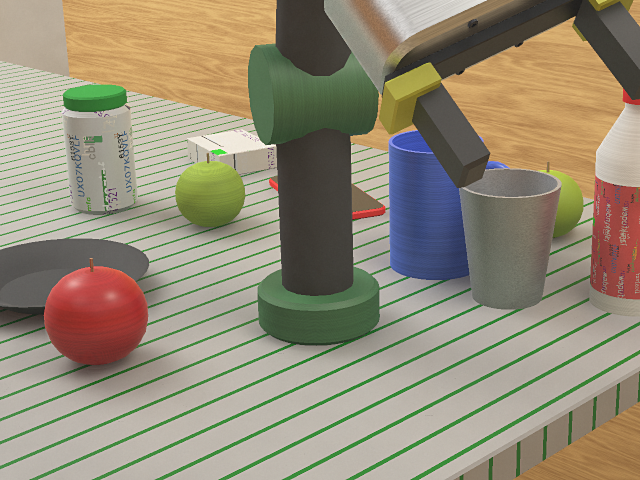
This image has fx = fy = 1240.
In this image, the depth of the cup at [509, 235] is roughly 98.7 cm.
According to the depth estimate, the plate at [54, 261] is 113.3 cm from the camera.
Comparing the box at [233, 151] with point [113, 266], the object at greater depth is the box at [233, 151].
